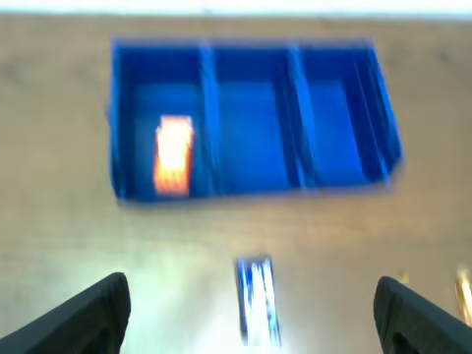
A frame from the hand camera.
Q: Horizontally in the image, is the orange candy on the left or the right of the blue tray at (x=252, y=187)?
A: Left.
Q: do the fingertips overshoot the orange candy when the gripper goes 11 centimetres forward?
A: No.
